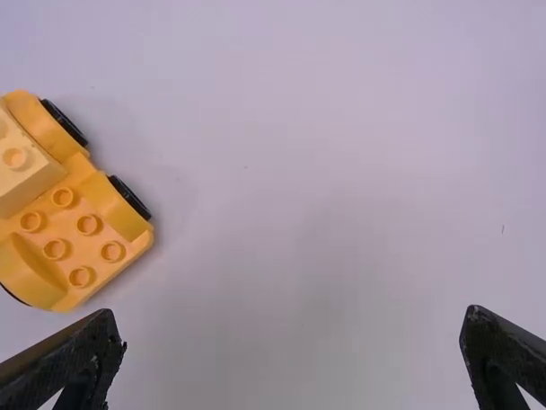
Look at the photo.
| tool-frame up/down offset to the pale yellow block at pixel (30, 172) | Up by 0.02 m |
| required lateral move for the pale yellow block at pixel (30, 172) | Left |
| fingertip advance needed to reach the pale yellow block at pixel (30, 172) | 0.06 m |
